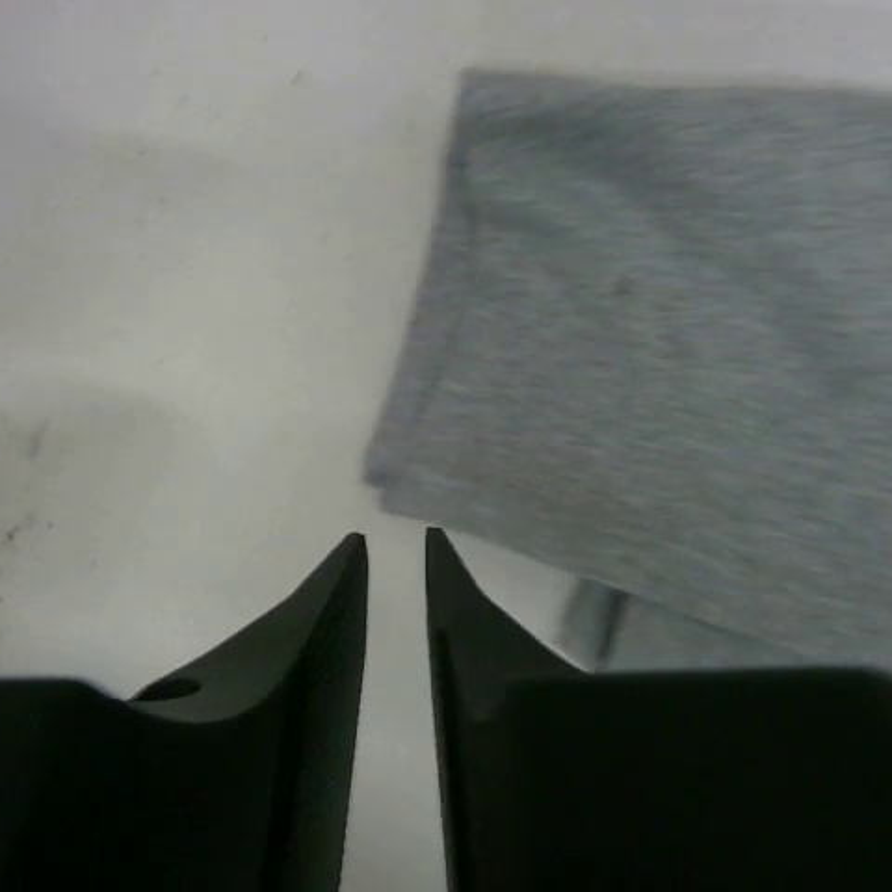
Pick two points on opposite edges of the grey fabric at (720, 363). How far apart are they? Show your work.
True size ≈ 15.2 cm
Edges: (659, 604), (790, 90)
Size in pixels = sqrt((790 - 659)^2 + (604 - 90)^2) = 530 px
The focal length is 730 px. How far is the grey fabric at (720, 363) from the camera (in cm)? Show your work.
Depth = focal length * true size / size in pixels = 730 * 15.2 / 530 = 20.9 cm
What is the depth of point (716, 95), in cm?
20.6
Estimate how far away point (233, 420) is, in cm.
30.3
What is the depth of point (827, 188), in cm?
19.3
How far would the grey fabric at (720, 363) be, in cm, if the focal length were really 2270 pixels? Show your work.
Depth = focal length * true size / size in pixels = 2270 * 15.2 / 530 = 65.1 cm
